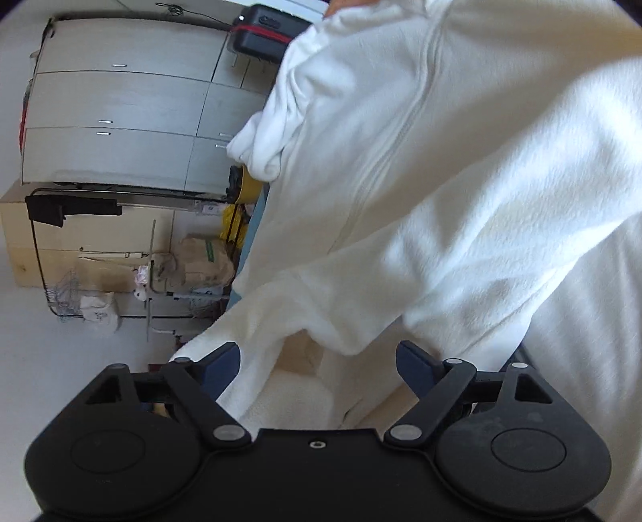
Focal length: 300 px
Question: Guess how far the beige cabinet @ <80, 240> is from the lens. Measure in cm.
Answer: 162.6 cm

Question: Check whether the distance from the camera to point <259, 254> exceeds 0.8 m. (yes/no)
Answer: no

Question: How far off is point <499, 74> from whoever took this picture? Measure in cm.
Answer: 13.7 cm

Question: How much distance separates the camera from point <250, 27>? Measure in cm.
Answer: 72.7 cm

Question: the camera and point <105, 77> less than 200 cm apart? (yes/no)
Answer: yes

